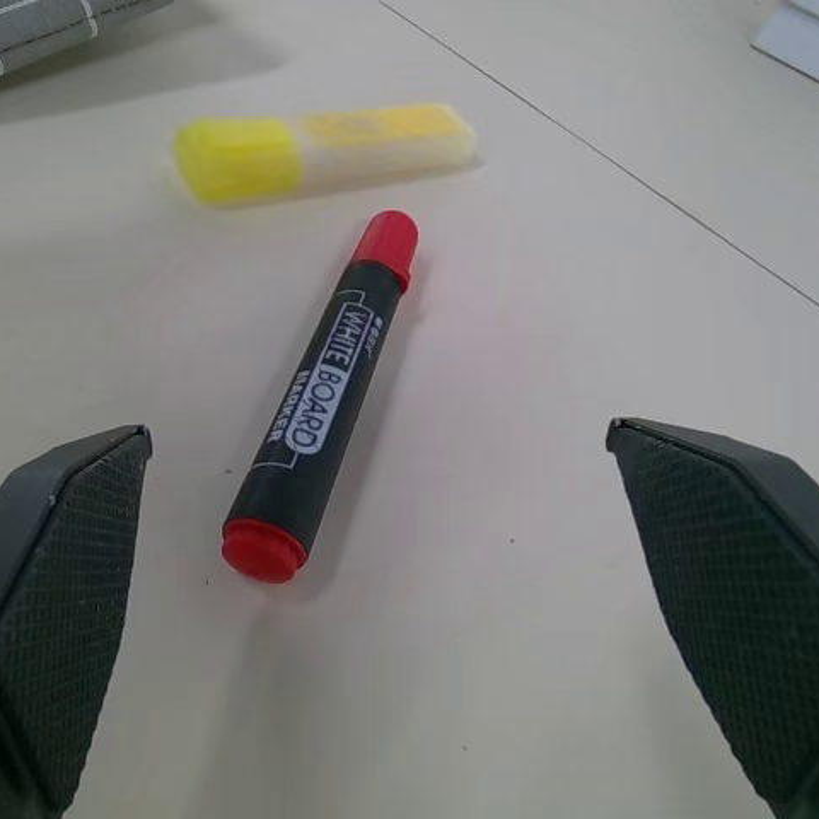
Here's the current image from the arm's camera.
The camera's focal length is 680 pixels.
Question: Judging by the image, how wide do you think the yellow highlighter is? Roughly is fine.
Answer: 0.02 metres.

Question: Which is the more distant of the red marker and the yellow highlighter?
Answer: The yellow highlighter.

